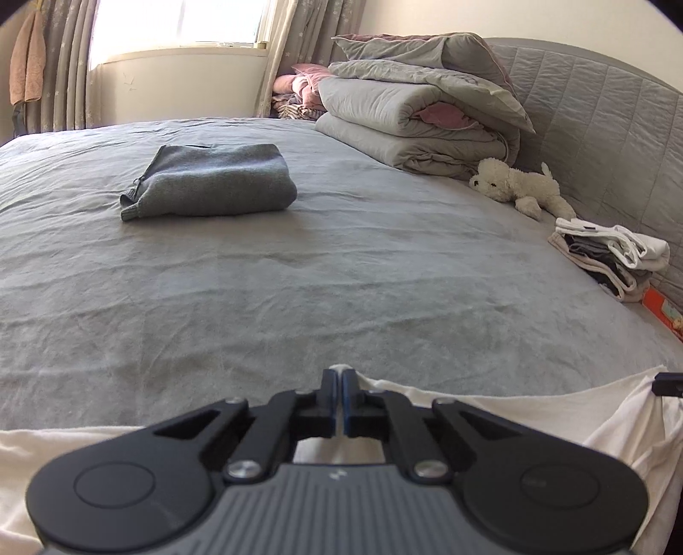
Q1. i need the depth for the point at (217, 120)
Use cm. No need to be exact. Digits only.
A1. 113

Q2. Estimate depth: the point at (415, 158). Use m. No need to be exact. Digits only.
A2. 0.77

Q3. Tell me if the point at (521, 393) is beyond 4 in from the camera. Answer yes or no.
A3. Yes.

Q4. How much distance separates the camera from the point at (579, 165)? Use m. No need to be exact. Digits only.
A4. 0.73

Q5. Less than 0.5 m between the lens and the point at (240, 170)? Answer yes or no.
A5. Yes.

